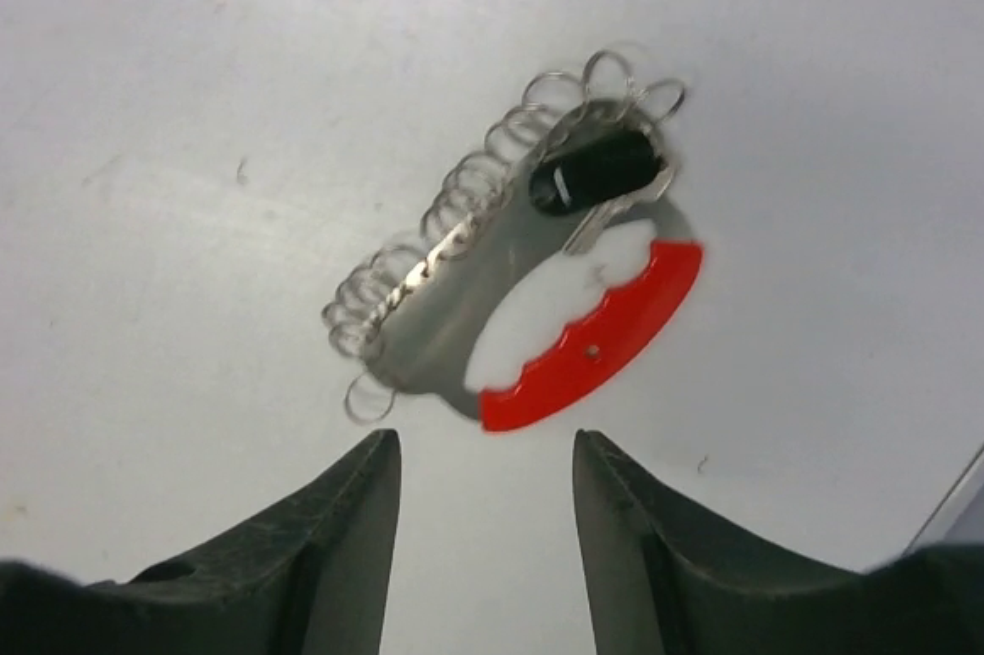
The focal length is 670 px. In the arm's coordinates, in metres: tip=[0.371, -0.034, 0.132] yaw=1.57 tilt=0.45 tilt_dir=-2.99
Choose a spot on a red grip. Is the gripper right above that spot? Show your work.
Red grip: at (600, 342)
Where the gripper would land: (513, 270)
Offset right in the image ≈ 0.036 m
Offset up in the image ≈ -0.030 m
Image right, in the arm's axes = (cos(yaw), sin(yaw)) = (cos(1.57), sin(1.57)) = (0.001, 1.000)
Image up, in the arm's axes = (-sin(yaw), cos(yaw)) = (-1.000, 0.001)
Move = offset right × image right + offset up × image up = 0.036 × (0.001, 1.000) + (-0.030) × (-1.000, 0.001) = (0.030, 0.036) m
Target = tip + move = (0.371, -0.034) + (0.030, 0.036) = (0.401, 0.002) m
Distance to move = √(0.030² + 0.036²) = 0.047 m
Lined up (within 0.02 m)? 0.047 ≥ 0.02, so no
